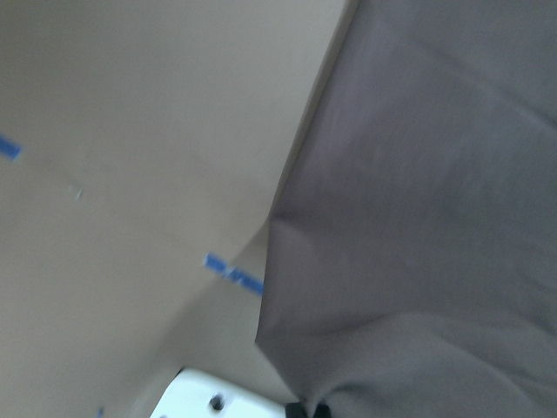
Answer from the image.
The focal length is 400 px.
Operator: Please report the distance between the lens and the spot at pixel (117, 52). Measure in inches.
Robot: Estimated at 11.2 in.
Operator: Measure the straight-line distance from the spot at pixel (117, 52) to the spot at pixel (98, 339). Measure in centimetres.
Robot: My estimate is 21.3 cm.
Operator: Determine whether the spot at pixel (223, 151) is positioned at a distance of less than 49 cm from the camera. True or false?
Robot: true
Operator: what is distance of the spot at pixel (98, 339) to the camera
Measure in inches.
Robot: Somewhere near 12.3 in.
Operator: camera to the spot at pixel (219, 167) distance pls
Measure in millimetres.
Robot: It's 314 mm away.
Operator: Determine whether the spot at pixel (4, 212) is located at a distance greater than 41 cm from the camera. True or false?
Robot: false
